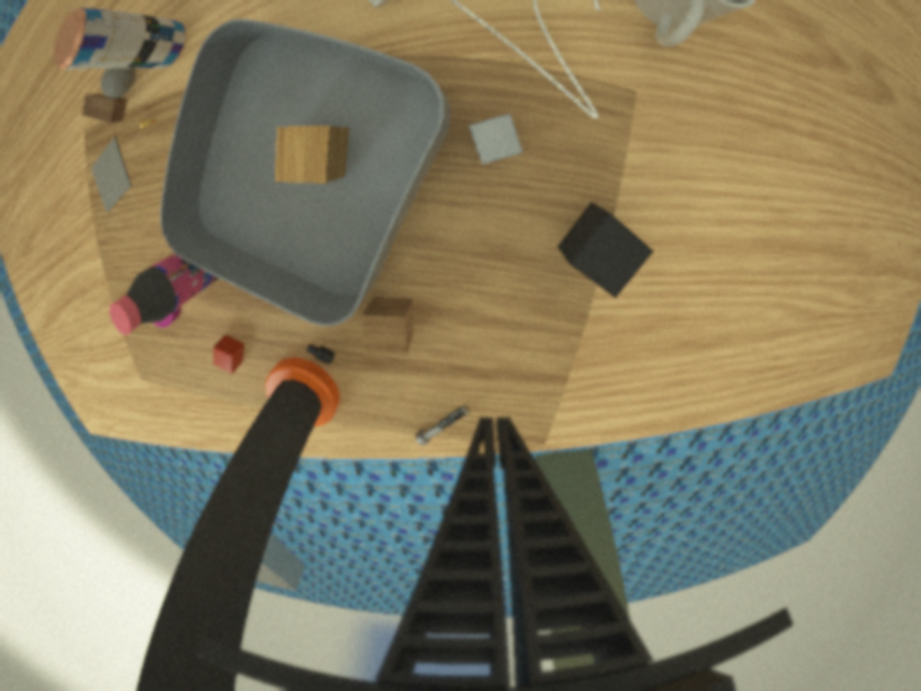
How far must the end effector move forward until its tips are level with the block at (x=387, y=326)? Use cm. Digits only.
17.2
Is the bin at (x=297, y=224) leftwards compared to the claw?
yes
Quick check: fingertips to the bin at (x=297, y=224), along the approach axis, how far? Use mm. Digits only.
207
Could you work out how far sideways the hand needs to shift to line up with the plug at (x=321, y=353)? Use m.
left by 0.157
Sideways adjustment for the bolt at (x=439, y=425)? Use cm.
left by 3.7
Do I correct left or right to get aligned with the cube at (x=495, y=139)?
right
